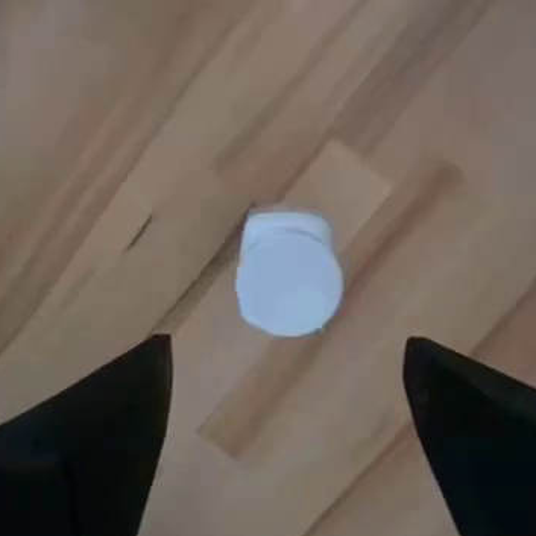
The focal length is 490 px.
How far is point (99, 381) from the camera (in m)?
0.080
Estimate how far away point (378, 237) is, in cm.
26.3
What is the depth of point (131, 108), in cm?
24.9
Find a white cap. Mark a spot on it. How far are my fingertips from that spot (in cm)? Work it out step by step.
Where the fingertips would meet: pixel (298, 363), depth ~ 11.0 cm
White cap: pixel (287, 275), depth ~ 18.2 cm
Ahead = object depth - fingertip depth = 18.2 - 11.0 = 7.2 cm
Right of the fingertips ~ 0.3 cm
Down from the fingertips ~ -2.0 cm
Total distance = sqrt(ahead**2 + right**2 + down**2) = sqrt(7.2**2 + 0.3**2 + (-2.0)**2) = 7.5 cm
